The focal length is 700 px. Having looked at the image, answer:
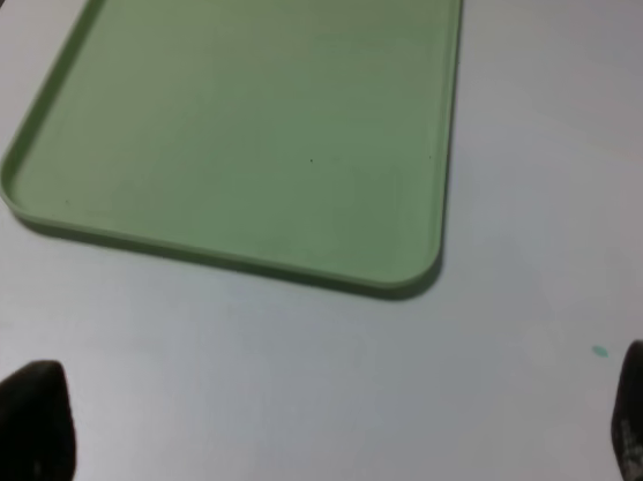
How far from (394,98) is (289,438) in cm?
23.9

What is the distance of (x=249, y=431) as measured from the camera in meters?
0.347

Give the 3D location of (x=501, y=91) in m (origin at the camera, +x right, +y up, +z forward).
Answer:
(0.124, 0.103, 0.488)

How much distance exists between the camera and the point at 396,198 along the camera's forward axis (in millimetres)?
427

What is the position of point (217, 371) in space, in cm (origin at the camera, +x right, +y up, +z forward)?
(-5.3, -6.8, 36.2)

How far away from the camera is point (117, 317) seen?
0.373m

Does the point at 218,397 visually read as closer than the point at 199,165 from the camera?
Yes

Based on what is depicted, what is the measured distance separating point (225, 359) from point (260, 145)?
14.3 cm

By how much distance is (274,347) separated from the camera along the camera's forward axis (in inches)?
14.63

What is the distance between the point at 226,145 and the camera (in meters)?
0.439

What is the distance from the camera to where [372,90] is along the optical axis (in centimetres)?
47.4

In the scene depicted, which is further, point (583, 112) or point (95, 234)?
point (583, 112)

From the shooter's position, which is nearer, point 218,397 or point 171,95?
point 218,397

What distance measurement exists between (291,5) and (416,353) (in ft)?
0.922

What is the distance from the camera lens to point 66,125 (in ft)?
1.438

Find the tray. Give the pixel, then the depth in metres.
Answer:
(253, 100), 0.461 metres

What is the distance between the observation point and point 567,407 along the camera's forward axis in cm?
36.8

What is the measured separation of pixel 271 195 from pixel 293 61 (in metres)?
0.116
